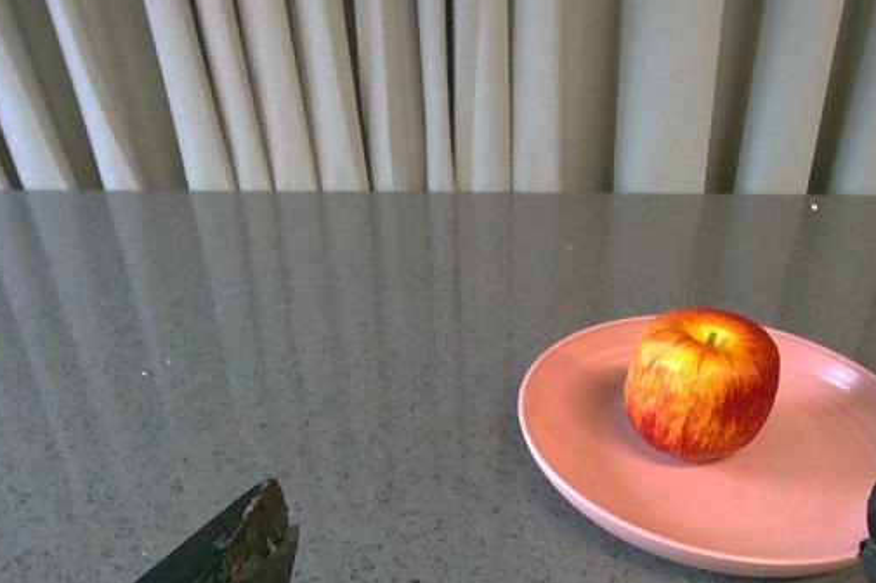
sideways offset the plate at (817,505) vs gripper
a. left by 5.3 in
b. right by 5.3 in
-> b.
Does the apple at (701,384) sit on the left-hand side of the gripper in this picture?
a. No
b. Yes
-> a.
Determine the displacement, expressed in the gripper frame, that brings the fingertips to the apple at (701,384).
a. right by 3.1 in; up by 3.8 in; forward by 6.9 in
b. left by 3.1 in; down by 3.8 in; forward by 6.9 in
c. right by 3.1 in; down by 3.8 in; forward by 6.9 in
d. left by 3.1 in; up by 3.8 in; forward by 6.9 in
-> c.
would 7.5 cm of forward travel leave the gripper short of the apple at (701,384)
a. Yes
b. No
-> a.
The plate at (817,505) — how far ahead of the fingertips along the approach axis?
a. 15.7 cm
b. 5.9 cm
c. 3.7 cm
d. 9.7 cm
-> a.
